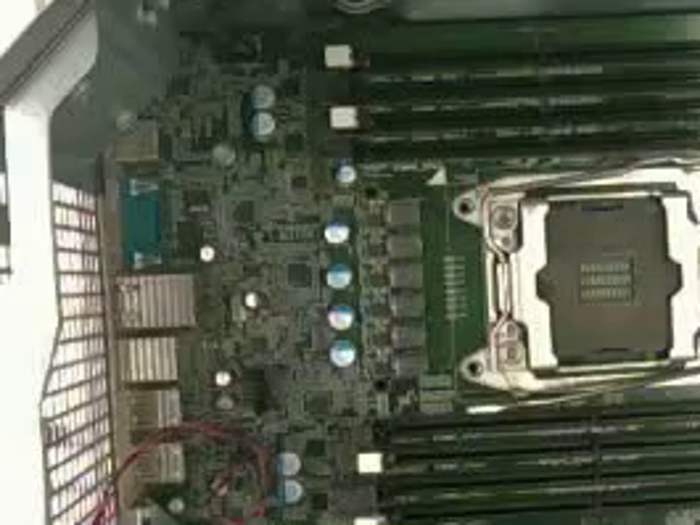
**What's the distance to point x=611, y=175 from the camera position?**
35.5 centimetres.

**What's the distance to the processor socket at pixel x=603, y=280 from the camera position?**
35.4 centimetres.

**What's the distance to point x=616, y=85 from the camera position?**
35.6 centimetres.

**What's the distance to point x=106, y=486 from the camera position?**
30.9 centimetres.

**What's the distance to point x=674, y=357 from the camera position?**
35.0 centimetres.

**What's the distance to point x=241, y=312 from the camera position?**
35.9 centimetres.

